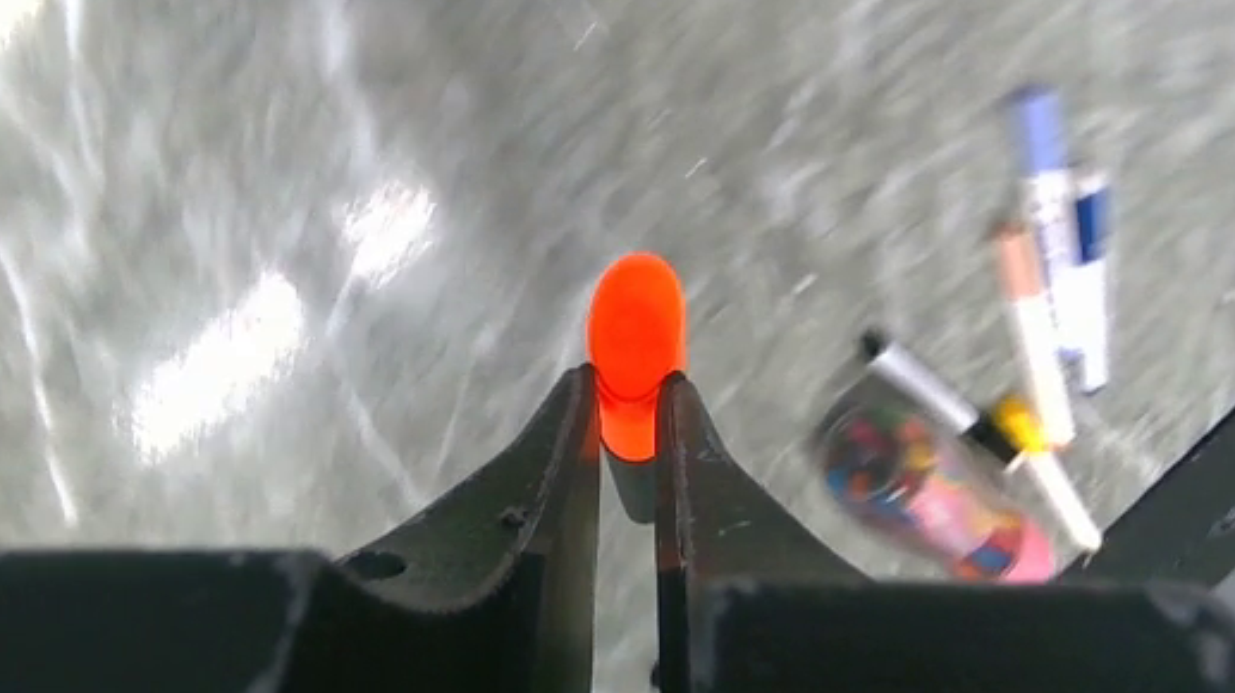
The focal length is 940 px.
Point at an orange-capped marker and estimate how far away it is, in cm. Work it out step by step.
Location: (636, 328)
Opposite edges: (591, 358), (684, 358)
Size in the image = 684 - 591 = 93 px
Physical size ~ 1.4 cm
Distance = focal length * physical size / size in the image = 940 * 1.4 / 93 = 14.2 cm
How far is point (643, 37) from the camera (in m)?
0.266
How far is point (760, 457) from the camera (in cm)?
35.1
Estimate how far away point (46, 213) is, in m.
0.220
